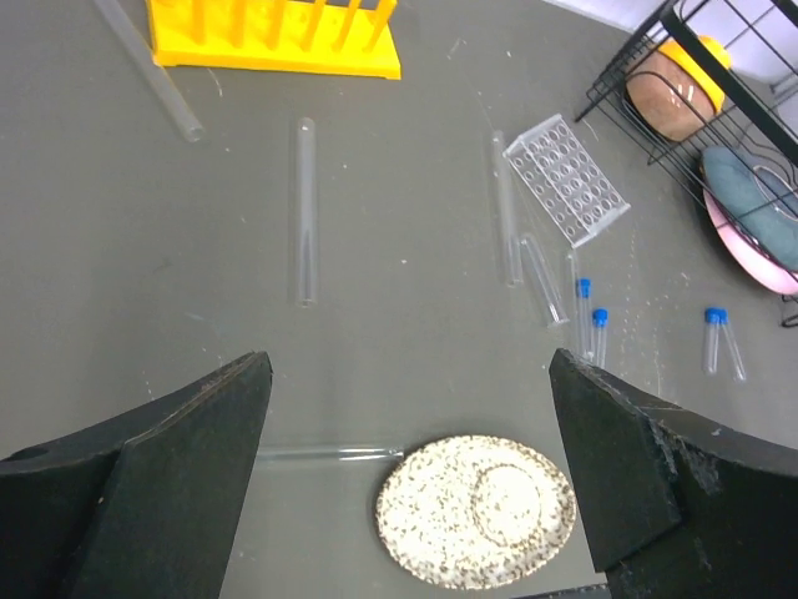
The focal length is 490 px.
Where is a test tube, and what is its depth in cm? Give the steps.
Position in the image: (539, 277)
Edges: (521, 237), (558, 323)
Size in pixels = √((558 - 521)² + (323 - 237)²) = 94 px
Real size ≈ 9.7 cm
Distance = focal length · real size / size in pixels = 490 · 9.7 / 94 = 50.6 cm
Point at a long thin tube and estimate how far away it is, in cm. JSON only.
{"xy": [306, 131], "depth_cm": 45.3}
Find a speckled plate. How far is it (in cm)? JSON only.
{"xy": [475, 511], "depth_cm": 39.4}
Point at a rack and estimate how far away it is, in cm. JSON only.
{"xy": [766, 130], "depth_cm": 48.3}
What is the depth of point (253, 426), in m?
0.135
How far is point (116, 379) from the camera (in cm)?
33.3
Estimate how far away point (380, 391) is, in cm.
40.2
